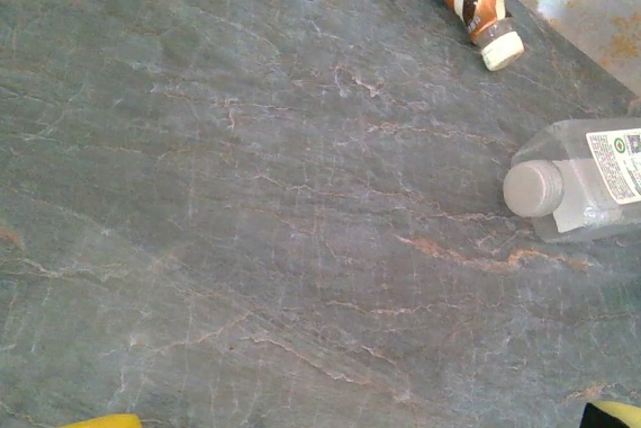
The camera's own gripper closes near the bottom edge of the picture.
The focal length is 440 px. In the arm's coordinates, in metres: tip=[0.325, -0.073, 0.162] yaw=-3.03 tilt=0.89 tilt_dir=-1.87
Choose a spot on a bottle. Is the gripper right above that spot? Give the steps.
Bottle: at (588, 179)
Spot straight below the gripper: (234, 423)
Offset right in the picture ≈ 0.223 m
Offset up in the picture ≈ 0.159 m
Picture right, in the arm's axes = (cos(yaw), sin(yaw)) = (cos(-3.03), sin(-3.03)) = (-0.994, -0.111)
Picture up, in the arm's axes = (-sin(yaw), cos(yaw)) = (0.111, -0.994)
Move = offset right · picture right + offset up · picture up = 0.223 · (-0.994, -0.111) + 0.159 · (0.111, -0.994) = (-0.204, -0.183) m
New position = tip + move = (0.325, -0.073) + (-0.204, -0.183) = (0.121, -0.256) m
Length of the move = √((-0.204)² + (-0.183)²) = 0.274 m
Lined up (within 0.02 m)? 0.274 ≥ 0.02, so no
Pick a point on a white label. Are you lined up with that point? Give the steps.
White label: at (628, 157)
Spot straight below the gripper: (234, 423)
Offset right in the picture ≈ 0.276 m
Offset up in the picture ≈ 0.191 m
Picture right, in the arm's axes = (cos(yaw), sin(yaw)) = (cos(-3.03), sin(-3.03)) = (-0.994, -0.111)
Picture up, in the arm's axes = (-sin(yaw), cos(yaw)) = (0.111, -0.994)
Move = offset right · picture right + offset up · picture up = 0.276 · (-0.994, -0.111) + 0.191 · (0.111, -0.994) = (-0.253, -0.220) m
New position = tip + move = (0.325, -0.073) + (-0.253, -0.220) = (0.072, -0.293) m
Length of the move = √((-0.253)² + (-0.220)²) = 0.335 m
Lined up (within 0.02 m)? 0.335 ≥ 0.02, so no
